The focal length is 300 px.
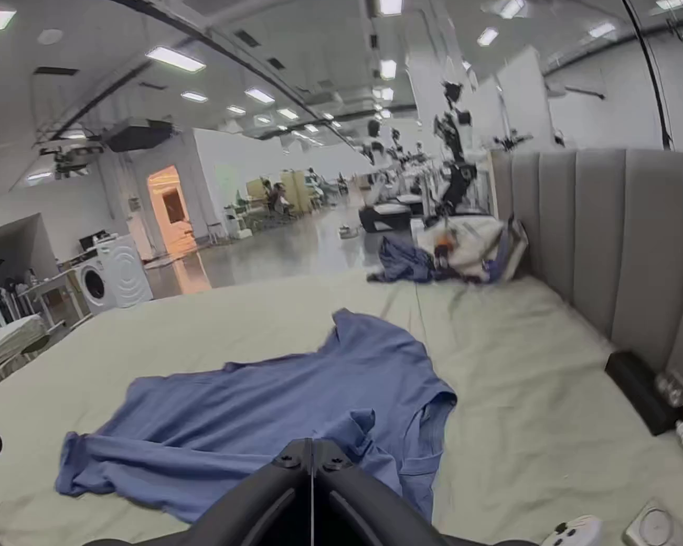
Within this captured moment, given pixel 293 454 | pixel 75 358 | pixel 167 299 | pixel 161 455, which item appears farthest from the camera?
pixel 167 299

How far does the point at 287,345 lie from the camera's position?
0.64 m

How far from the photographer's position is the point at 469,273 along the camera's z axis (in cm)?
82.0

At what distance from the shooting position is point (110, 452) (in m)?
0.31

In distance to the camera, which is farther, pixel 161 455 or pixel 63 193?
pixel 63 193

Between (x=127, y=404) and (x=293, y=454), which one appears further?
(x=127, y=404)

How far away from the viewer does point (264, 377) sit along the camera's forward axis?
0.51 m

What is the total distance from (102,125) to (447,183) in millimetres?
7733

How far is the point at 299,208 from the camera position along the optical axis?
7093 mm

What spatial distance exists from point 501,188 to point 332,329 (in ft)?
2.40

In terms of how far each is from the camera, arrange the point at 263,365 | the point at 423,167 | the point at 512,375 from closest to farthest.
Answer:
the point at 512,375
the point at 263,365
the point at 423,167

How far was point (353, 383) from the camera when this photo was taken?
0.47m

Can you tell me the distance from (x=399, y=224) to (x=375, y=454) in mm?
3991

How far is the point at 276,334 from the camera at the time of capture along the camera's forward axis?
0.70m

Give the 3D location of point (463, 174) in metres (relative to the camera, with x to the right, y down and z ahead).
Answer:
(1.046, -0.864, 2.384)

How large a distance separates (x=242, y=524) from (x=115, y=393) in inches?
27.90

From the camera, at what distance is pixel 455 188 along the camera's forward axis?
2.45 meters

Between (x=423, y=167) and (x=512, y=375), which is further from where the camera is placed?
(x=423, y=167)

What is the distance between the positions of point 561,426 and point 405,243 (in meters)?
0.79

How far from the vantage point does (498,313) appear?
0.61 m

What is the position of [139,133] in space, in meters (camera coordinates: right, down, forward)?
(-4.526, -3.478, 5.467)

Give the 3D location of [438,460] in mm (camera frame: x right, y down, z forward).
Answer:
(115, 206, 281)

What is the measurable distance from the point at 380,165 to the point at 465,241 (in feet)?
11.11
